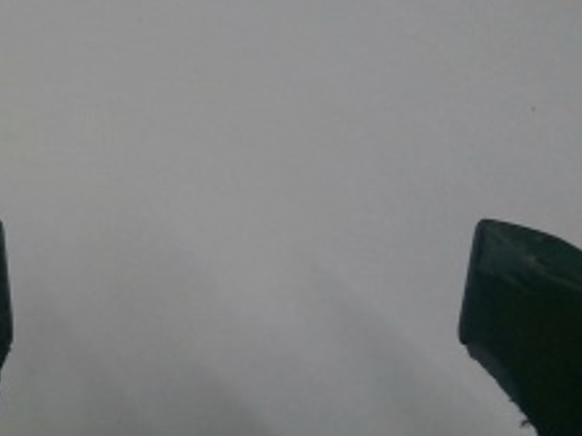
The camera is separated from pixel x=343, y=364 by 146 mm.
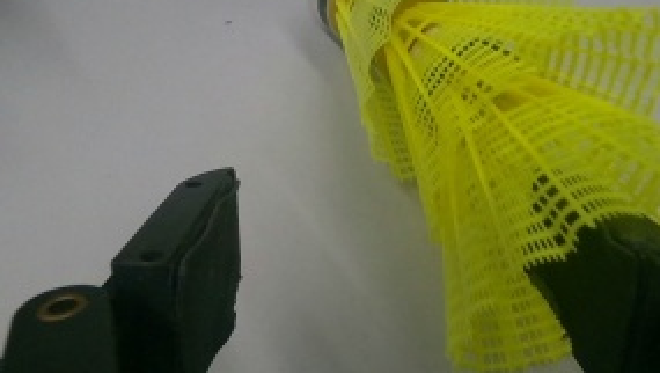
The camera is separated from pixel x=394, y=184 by 141 mm.
